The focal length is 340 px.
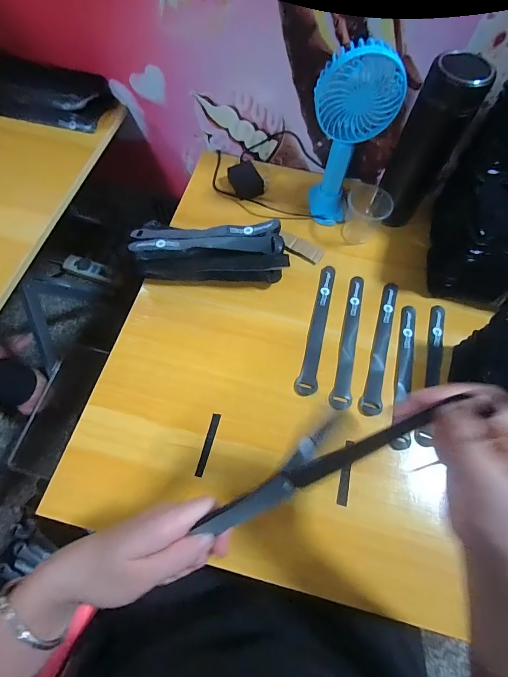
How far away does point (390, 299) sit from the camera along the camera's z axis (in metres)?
0.497

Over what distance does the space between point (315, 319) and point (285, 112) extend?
374 millimetres

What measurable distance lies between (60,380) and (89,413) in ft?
1.641

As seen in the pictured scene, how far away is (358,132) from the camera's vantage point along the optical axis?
0.466 meters

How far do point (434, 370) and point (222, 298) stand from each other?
0.308 metres

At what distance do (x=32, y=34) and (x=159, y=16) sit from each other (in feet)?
1.072

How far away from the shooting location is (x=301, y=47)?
1.622 feet

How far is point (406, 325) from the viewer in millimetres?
477

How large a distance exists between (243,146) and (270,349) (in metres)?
0.433

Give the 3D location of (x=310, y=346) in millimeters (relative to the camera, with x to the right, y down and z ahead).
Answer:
(77, 11, 457)

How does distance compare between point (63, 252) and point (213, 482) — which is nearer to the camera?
point (213, 482)

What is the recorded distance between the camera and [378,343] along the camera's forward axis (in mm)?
466

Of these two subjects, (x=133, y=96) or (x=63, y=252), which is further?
(x=63, y=252)

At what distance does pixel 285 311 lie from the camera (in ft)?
1.581

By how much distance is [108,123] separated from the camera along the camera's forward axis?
61.2 centimetres

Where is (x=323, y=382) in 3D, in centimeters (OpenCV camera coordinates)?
(8.9, 5.6, 43.3)

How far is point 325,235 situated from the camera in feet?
1.807

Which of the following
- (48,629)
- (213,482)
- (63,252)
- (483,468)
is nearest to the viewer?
(483,468)

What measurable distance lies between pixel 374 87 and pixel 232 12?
0.797 feet

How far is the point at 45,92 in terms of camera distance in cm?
61.5

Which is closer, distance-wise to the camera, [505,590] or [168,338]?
[505,590]

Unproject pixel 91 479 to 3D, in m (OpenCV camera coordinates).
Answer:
(-0.183, 0.158, 0.378)

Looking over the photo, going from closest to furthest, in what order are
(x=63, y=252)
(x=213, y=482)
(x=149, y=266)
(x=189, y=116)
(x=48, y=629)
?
(x=48, y=629) < (x=213, y=482) < (x=149, y=266) < (x=189, y=116) < (x=63, y=252)
